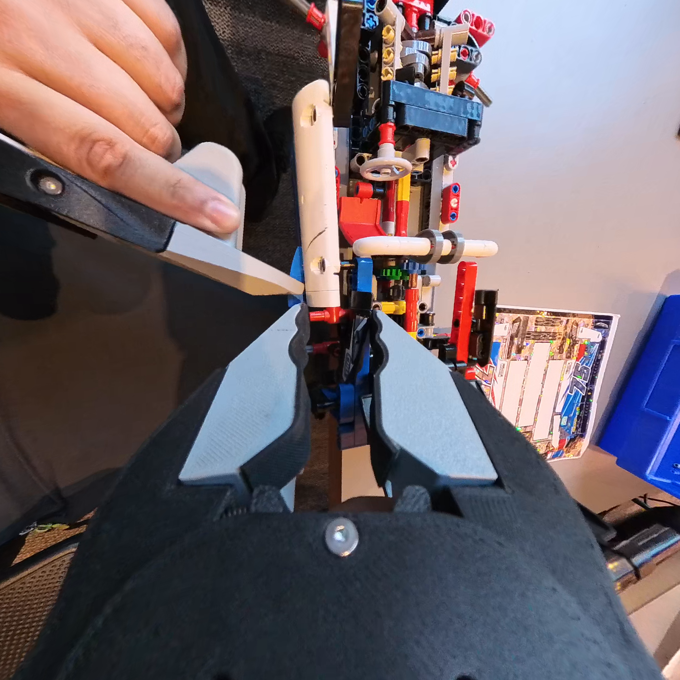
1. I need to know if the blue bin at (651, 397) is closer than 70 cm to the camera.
Yes
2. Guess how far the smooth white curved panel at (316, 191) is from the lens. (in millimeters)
Approximately 136 mm
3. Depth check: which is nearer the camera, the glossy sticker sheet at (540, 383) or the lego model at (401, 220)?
The lego model
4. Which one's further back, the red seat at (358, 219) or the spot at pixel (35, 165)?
The red seat at (358, 219)
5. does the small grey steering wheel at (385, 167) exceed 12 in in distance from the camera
No
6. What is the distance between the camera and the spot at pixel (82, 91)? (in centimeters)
Approximately 10.5 cm
